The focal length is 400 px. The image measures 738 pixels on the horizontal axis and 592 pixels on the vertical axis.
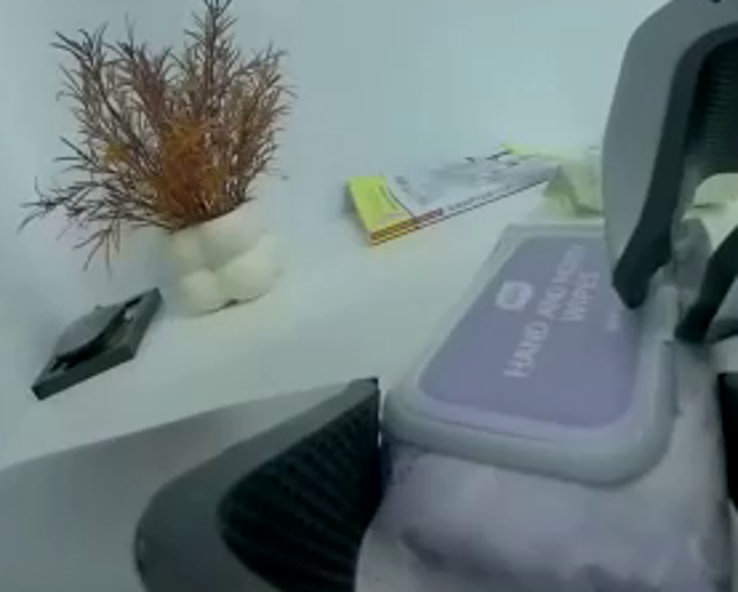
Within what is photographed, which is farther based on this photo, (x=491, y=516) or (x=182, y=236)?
(x=182, y=236)

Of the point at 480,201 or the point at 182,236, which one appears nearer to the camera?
the point at 182,236

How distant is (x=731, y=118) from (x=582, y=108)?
25.59 inches

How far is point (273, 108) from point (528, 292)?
34.4 cm

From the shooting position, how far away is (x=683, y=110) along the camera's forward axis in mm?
74

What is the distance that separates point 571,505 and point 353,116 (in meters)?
0.568

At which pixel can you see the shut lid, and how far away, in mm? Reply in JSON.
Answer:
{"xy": [534, 342], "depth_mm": 108}

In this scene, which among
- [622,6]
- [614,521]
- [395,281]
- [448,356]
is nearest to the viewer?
[614,521]

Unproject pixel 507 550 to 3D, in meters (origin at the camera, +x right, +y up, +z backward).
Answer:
(0.022, -0.052, -0.076)

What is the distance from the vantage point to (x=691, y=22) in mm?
73

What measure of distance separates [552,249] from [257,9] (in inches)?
21.15

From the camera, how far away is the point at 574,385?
9.3cm

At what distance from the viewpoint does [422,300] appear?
1.027 feet

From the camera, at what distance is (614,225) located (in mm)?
83

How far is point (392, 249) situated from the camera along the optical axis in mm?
411

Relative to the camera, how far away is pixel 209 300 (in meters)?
0.410

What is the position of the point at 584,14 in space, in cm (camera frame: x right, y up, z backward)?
(36.0, 51.6, -54.2)

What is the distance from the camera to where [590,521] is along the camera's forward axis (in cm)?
6.9
